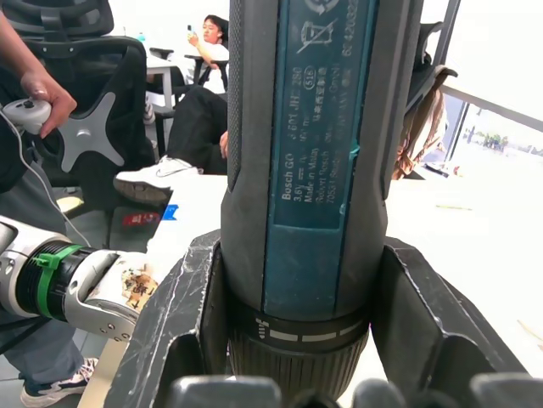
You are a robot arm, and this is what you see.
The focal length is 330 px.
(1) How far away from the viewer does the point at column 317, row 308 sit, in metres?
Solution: I'd say 0.069 m.
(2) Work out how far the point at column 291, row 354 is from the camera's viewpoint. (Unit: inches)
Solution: 2.9 in, roughly.
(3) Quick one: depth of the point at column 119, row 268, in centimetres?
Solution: 24.3 cm.
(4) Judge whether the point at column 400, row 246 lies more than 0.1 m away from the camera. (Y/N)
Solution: N
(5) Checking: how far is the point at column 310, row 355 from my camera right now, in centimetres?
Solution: Somewhere near 7.3 cm.
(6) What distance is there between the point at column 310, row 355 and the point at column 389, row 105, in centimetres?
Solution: They're about 5.5 cm apart.
